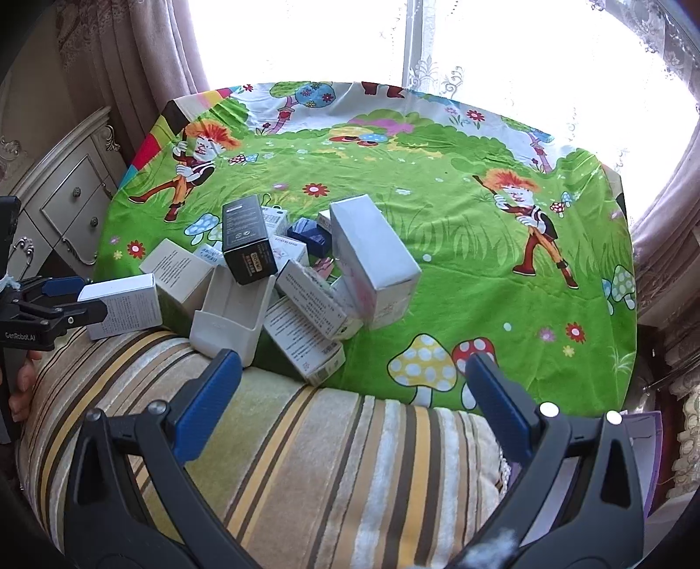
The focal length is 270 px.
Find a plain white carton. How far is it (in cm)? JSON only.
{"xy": [380, 271], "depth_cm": 17.3}
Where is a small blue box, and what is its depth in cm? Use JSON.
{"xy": [305, 230], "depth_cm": 29.9}
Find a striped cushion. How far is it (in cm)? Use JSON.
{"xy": [319, 479], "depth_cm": 11.7}
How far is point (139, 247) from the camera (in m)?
0.31
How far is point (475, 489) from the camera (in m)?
0.12
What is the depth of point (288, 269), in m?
0.22
